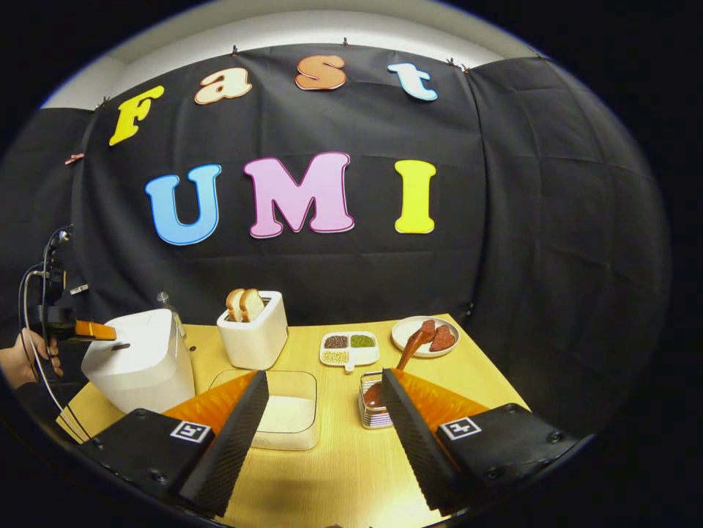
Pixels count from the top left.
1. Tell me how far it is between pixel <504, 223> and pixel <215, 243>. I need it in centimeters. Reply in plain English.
The vector from pixel <504, 223> to pixel <215, 243> has a length of 110.4 cm.
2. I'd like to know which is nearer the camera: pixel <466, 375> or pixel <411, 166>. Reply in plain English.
Depth-wise, of pixel <466, 375> and pixel <411, 166>, the nearer is pixel <466, 375>.
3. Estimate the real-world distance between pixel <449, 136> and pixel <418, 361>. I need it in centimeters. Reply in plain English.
Between pixel <449, 136> and pixel <418, 361>, the distance is 92.7 cm.
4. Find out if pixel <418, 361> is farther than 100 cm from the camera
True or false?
false
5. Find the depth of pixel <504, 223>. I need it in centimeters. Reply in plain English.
The depth of pixel <504, 223> is 79.8 cm.
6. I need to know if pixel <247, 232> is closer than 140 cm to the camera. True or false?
true
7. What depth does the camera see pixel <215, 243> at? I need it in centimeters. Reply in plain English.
In camera coordinates, pixel <215, 243> has a depth of 70.4 cm.
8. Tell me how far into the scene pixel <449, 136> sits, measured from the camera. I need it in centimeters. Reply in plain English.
The camera sees pixel <449, 136> at a depth of 76.5 cm.
